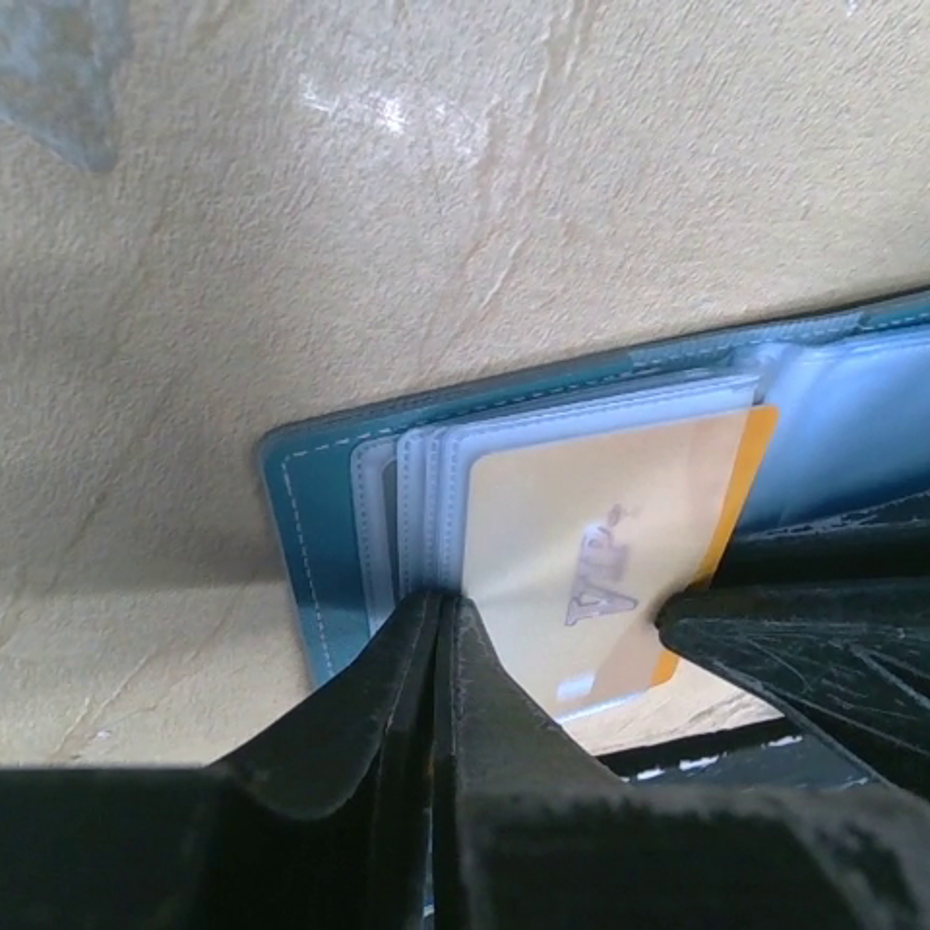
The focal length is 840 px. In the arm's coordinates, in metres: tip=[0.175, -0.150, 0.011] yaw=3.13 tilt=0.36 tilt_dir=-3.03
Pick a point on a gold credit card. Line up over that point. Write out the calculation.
Gold credit card: at (599, 512)
Where the gripper would land: (423, 570)
Offset right in the picture ~ 0.029 m
Offset up in the picture ~ 0.016 m
Picture right, in the arm's axes = (cos(yaw), sin(yaw)) = (cos(3.13), sin(3.13)) = (-1.000, 0.012)
Picture up, in the arm's axes = (-sin(yaw), cos(yaw)) = (-0.012, -1.000)
Move = offset right * picture right + offset up * picture up = 0.029 * (-1.000, 0.012) + 0.016 * (-0.012, -1.000) = (-0.029, -0.016) m
New position = tip + move = (0.175, -0.150) + (-0.029, -0.016) = (0.146, -0.166) m
Length of the move = sqrt((-0.029)**2 + (-0.016)**2) = 0.033 m
Lined up already (within 0.02 m)? 0.033 >= 0.02, so no
